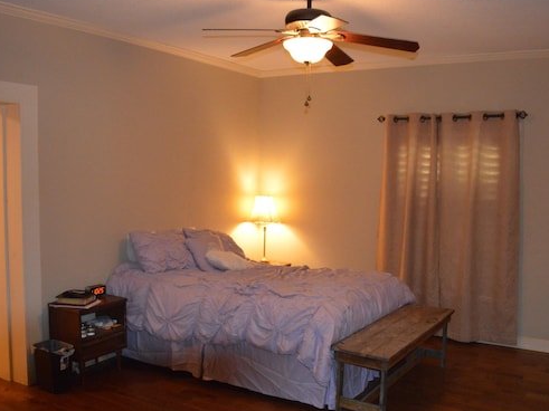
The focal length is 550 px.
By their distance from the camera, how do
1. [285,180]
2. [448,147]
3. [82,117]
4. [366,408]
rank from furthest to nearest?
[285,180] → [448,147] → [82,117] → [366,408]

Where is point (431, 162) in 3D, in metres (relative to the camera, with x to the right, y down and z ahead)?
(1.51, -0.42, 5.24)

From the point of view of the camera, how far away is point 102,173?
4516 millimetres

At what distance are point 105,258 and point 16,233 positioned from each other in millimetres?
782

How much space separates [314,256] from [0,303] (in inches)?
125

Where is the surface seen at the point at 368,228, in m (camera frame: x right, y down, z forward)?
(0.99, 0.24, 5.71)

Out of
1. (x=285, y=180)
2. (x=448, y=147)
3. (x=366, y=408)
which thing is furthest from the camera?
(x=285, y=180)

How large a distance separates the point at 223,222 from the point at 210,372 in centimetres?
214

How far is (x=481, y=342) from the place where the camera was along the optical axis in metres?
5.06

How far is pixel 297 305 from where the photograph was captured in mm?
3624

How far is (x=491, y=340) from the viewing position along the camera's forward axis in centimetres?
499

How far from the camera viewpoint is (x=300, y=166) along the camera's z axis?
611 cm

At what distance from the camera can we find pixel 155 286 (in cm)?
425

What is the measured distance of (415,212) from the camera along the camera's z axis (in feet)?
17.6

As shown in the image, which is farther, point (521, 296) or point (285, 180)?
point (285, 180)

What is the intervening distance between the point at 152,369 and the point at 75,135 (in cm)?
192

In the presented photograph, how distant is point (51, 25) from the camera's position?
4077 mm

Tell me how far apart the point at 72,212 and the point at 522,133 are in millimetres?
3916

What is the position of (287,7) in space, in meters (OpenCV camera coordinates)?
(0.09, -1.33, 3.67)

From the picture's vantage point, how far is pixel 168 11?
12.7ft

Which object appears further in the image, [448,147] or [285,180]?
[285,180]

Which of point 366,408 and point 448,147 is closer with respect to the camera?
point 366,408

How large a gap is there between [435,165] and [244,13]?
7.98 ft
